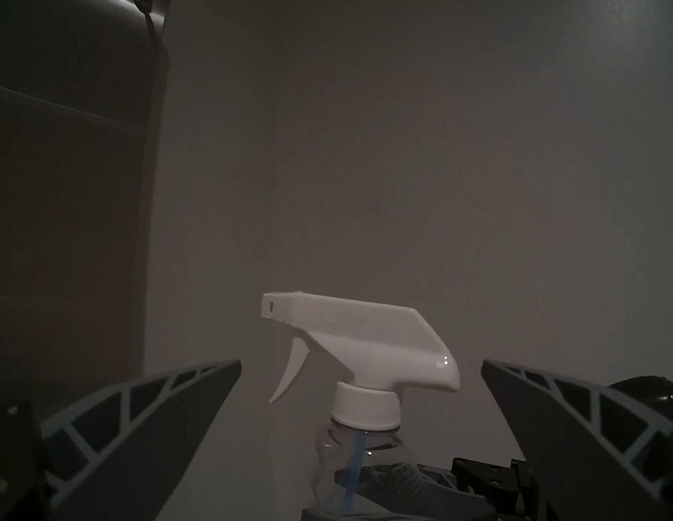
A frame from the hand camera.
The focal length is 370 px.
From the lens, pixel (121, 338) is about 28.1 centimetres away.
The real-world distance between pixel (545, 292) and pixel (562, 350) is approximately 7.2 centimetres.
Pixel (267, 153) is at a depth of 57.7 centimetres.
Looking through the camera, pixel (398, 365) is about 14.9 centimetres away.
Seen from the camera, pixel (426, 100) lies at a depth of 49.9 centimetres.
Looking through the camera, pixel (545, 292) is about 41.6 centimetres away.
